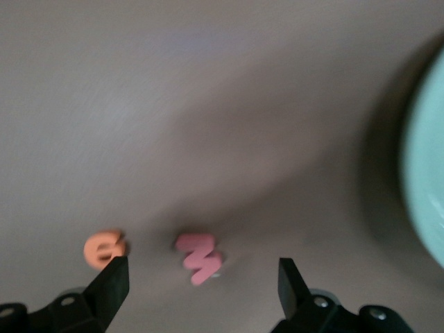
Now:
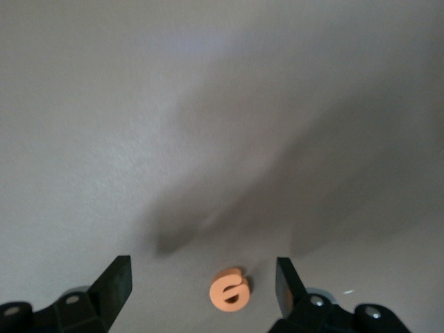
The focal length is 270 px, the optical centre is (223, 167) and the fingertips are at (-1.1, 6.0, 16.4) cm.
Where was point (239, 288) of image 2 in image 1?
[113, 248]
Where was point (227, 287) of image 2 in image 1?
[101, 245]
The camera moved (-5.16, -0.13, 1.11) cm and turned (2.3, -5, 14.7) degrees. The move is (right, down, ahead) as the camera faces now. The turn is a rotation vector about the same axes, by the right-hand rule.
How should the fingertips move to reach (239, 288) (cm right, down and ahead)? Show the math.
In image 1: (113, 248)
Lens distortion: small
With the camera's turn undone = (113, 248) rotated by (-2.3, 5, -14.7) degrees = (163, 280)
Parallax in x = 163 - 239 = -76 px
Pixels from centre = 163 - 223 = -60 px
Depth = (focal length × move right - pixels from centre × move ahead) / parallax = (270 × (-5.16) - (-60) × 1.11) / (-76) = (-1393.2 - (-66.6)) / (-76) = -1326.6 / (-76) = 17.5 cm
Right of the camera = (x - centre x) × depth / focal length = (239 - 223) × 17.5 / 270 = 1.0 cm
Down from the camera = (y - centre y) × depth / focal length = (288 - 167) × 17.5 / 270 = 7.8 cm
Offset = (right, down, depth) - fingertips = (1.0, 7.8, 17.5) - (-1.1, 6.0, 16.4) = (2.1, 1.8, 1.1) cm
Between the fingers? no
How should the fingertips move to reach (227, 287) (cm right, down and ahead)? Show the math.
In image 1: (101, 245)
Lens distortion: small
With the camera's turn undone = (101, 245) rotated by (-2.3, 5, -14.7) degrees = (151, 279)
Parallax in x = 151 - 227 = -76 px
Pixels from centre = 151 - 223 = -72 px
Depth = (focal length × move right - pixels from centre × move ahead) / parallax = (270 × (-5.16) - (-72) × 1.11) / (-76) = (-1393.2 - (-79.92)) / (-76) = -1313.28 / (-76) = 17.3 cm
Right of the camera = (x - centre x) × depth / focal length = (227 - 223) × 17.3 / 270 = 0.3 cm
Down from the camera = (y - centre y) × depth / focal length = (287 - 167) × 17.3 / 270 = 7.7 cm
Offset = (right, down, depth) - fingertips = (0.3, 7.7, 17.3) - (-1.1, 6.0, 16.4) = (1.4, 1.7, 0.9) cm
Between the fingers? no
